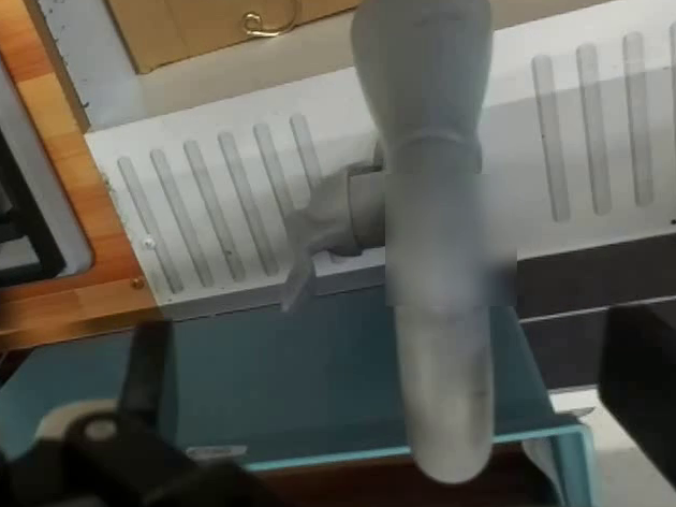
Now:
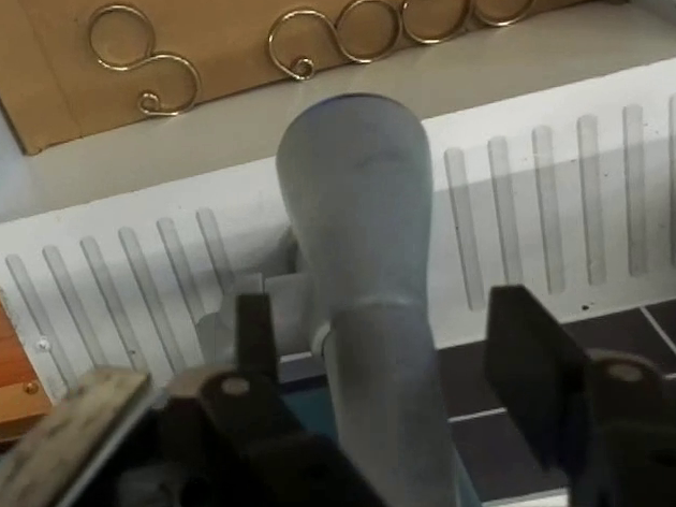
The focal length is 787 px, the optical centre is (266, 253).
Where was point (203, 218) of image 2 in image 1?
[296, 124]
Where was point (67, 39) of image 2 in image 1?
out of view
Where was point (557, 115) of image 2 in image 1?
[649, 21]
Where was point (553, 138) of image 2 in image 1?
[644, 44]
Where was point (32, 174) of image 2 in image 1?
[143, 89]
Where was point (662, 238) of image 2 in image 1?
out of view
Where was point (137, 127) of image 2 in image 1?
[241, 47]
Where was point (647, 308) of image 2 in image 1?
out of view
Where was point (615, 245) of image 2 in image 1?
out of view
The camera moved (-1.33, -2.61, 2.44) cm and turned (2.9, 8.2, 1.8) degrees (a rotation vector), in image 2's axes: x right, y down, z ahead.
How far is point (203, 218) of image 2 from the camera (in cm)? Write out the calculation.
In image 1: (296, 124)
Lens distortion: small
Corrected for the turn = (296, 124) rotated by (-2.9, -8.2, -1.8) degrees = (180, 165)
Parallax in y = 165 - 218 = -53 px
Pixels from centre = 165 - 253 = -88 px
Depth = (focal length * move down - pixels from centre * move ahead) / parallax = (787 * (-2.61) - (-88) * 2.44) / (-53) = (-2054.07 - (-214.72)) / (-53) = -1839.35 / (-53) = 34.7 cm
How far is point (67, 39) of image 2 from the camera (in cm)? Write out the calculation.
In image 1: out of view, so can't triangulate
Estimated depth ~ 40.6 cm
